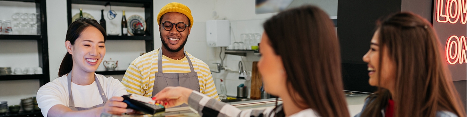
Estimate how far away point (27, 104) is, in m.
3.617
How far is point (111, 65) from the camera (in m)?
4.145
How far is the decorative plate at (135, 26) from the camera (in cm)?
433.6
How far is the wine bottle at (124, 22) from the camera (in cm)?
427.3
